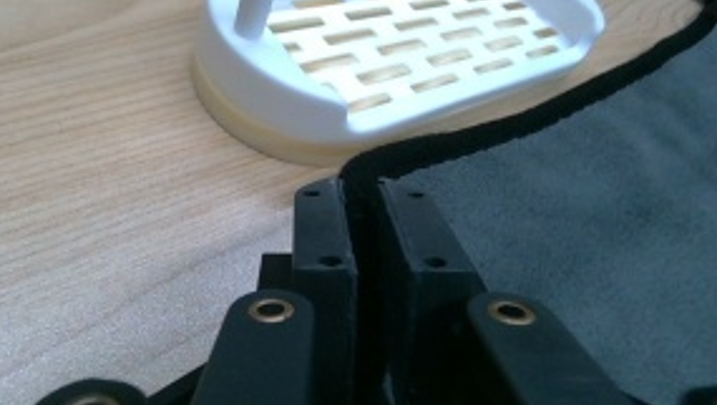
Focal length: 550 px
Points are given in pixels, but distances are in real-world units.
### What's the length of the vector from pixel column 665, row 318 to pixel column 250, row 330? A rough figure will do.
Around 14 cm.

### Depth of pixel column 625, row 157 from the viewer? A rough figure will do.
Around 20 cm.

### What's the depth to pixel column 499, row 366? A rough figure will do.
Around 6 cm.

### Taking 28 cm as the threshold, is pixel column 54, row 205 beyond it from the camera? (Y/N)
N.

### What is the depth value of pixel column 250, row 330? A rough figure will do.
Around 7 cm.

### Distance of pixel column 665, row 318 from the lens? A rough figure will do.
Around 16 cm.

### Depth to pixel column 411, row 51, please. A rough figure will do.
Around 18 cm.

